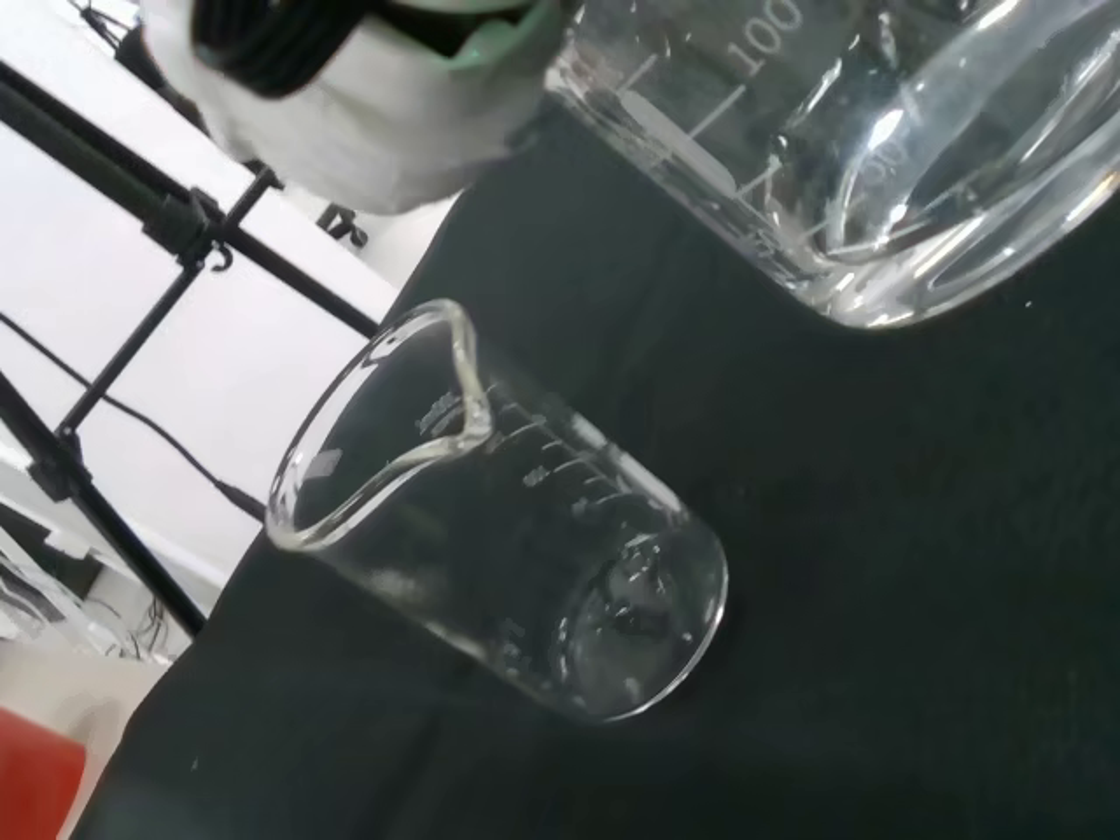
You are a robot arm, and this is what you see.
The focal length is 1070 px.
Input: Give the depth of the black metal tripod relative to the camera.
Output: It's 782 millimeters away.
